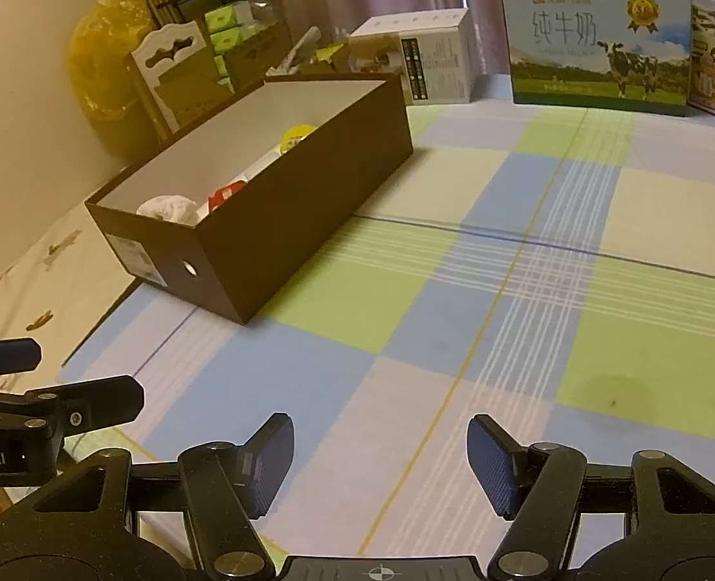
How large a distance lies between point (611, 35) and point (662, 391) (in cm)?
51.5

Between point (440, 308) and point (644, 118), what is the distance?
47.2 cm

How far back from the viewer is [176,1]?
1635mm

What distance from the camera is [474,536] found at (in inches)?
10.48

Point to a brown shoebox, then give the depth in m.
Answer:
(290, 222), 0.483 m

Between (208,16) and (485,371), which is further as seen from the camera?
(208,16)

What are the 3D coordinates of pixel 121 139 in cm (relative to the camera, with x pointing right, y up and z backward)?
(-92.8, 59.6, -167.7)

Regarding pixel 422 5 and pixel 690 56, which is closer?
pixel 690 56

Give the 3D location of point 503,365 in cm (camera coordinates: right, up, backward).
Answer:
(11.3, -5.8, -36.2)

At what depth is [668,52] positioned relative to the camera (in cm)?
51.7

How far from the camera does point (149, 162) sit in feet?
1.897

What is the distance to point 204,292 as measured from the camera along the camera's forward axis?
1.522 ft

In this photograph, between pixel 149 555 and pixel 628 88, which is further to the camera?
pixel 628 88

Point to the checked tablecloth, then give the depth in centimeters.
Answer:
(576, 314), 37.9 centimeters

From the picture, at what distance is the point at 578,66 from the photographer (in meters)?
0.603

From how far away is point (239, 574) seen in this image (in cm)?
5.4

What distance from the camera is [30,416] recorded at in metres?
0.112

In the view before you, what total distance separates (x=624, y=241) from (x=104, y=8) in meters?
1.779

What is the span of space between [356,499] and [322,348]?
14.8 cm
